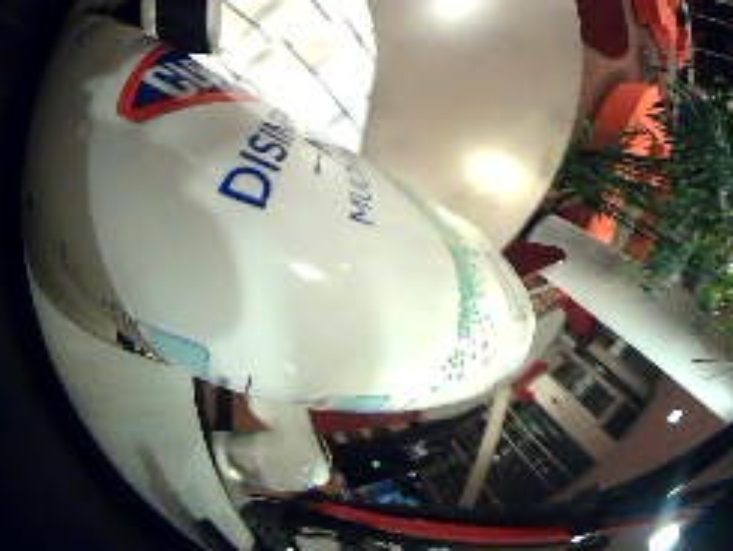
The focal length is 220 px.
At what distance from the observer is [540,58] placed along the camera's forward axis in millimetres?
178

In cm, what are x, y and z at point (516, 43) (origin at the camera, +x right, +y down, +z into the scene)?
(20.8, -34.4, 16.6)

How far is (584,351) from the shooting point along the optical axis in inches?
111.37

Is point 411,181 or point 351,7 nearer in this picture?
point 351,7

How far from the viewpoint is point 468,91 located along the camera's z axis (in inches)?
8.61

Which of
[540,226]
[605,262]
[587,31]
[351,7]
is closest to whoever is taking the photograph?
[351,7]

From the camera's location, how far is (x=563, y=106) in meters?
0.237

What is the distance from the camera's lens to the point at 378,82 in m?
0.205

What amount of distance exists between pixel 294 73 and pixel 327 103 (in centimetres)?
4.8

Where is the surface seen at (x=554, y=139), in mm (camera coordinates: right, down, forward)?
(365, -252, 282)

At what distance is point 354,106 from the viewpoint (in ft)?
0.676

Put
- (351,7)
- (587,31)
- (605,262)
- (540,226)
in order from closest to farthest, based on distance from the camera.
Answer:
(351,7) → (587,31) → (605,262) → (540,226)

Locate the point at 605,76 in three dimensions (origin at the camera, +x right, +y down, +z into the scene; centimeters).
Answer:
(212.9, -169.9, 68.9)

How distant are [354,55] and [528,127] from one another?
318 millimetres

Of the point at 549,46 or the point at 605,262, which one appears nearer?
the point at 549,46

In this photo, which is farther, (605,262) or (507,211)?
(605,262)

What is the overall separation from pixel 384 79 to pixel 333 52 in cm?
7.4

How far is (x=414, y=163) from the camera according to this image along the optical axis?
0.914ft

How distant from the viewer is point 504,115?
245 mm

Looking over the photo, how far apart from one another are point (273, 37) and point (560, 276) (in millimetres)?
1797

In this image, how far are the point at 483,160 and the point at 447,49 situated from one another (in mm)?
182

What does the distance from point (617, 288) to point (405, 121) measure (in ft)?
5.011

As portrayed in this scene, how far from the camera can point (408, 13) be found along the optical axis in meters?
0.148
